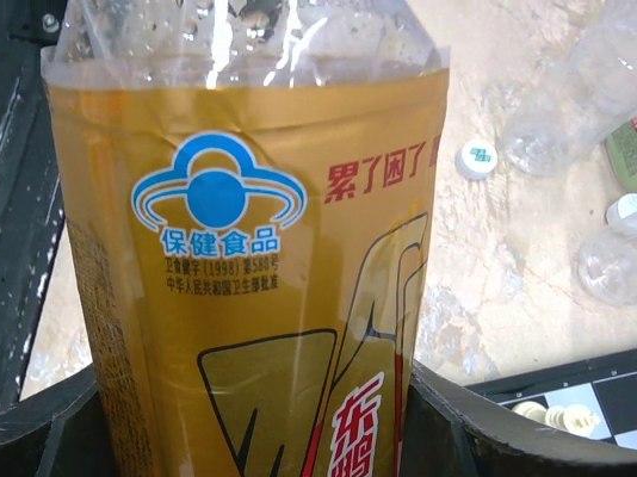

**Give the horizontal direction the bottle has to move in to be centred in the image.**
left

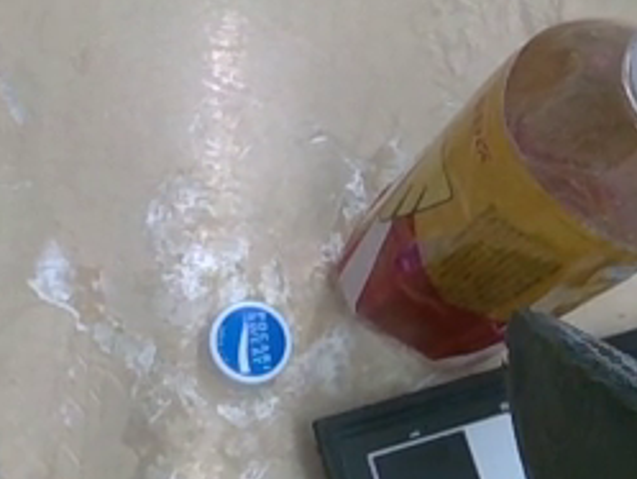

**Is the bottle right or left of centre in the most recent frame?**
right

